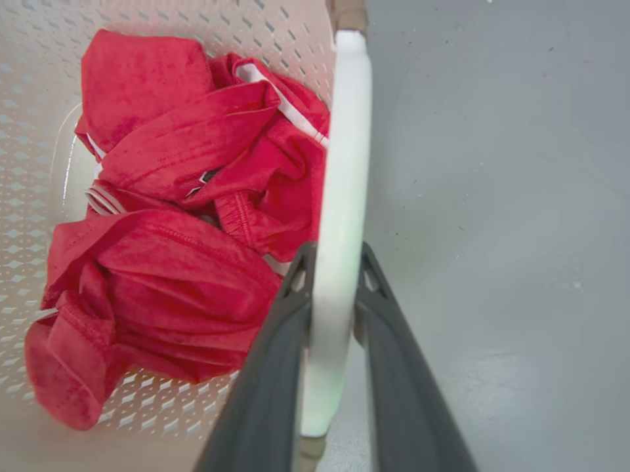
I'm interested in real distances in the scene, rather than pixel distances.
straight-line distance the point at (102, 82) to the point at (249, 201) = 131 mm
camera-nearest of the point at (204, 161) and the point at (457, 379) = the point at (204, 161)
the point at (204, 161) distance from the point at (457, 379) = 253 mm
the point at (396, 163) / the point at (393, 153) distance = 8 mm
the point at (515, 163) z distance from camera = 235 mm
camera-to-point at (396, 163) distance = 255 mm
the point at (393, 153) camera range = 254 mm
